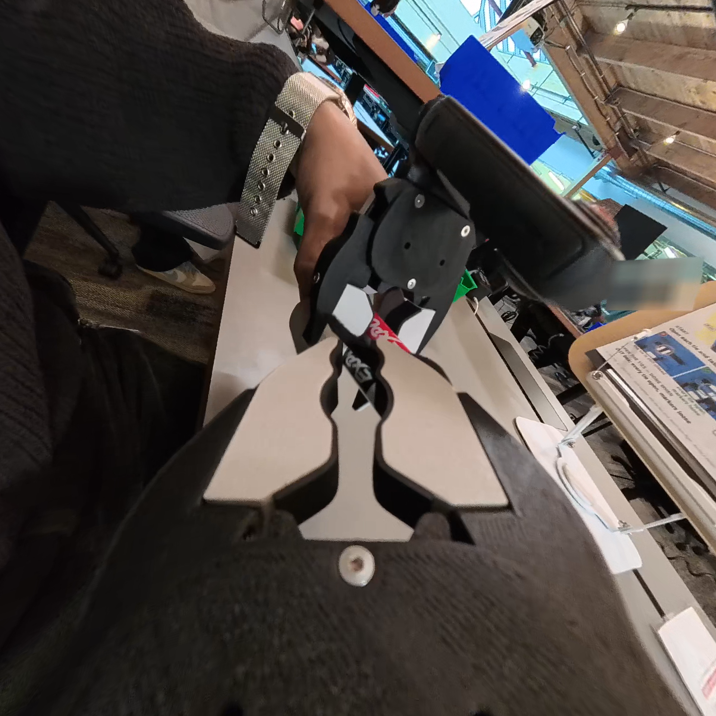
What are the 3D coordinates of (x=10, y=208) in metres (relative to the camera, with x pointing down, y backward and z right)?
(-0.115, -0.232, -0.269)

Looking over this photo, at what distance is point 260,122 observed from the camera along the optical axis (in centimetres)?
17.0

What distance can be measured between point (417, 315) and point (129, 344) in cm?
27.1

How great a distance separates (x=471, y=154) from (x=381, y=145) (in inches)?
75.63

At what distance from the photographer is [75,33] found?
5.60 inches

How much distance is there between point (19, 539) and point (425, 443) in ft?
0.70

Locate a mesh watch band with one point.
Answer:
(271,155)

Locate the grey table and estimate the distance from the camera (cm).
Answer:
[251, 310], 31.2 cm

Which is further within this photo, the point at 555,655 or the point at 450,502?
the point at 450,502

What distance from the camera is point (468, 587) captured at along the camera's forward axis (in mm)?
48

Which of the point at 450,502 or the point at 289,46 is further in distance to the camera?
the point at 289,46

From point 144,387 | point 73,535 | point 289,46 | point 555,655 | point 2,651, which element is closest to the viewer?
point 555,655

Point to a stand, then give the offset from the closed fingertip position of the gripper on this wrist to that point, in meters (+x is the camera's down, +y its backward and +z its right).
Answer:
[625, 412], offset (0.074, -0.225, 0.331)

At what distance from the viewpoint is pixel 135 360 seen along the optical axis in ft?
0.90

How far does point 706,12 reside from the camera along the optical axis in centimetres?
338.8

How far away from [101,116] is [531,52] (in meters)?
7.33

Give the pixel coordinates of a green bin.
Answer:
(467, 282)

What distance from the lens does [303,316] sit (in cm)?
19.3

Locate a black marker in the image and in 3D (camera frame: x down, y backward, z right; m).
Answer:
(358, 374), at (0.009, -0.172, 0.000)

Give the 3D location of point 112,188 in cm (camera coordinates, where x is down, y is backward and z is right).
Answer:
(-10.5, -18.7, -15.3)

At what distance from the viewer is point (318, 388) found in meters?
0.10

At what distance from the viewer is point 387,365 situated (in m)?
0.11

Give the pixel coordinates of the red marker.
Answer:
(381,333)
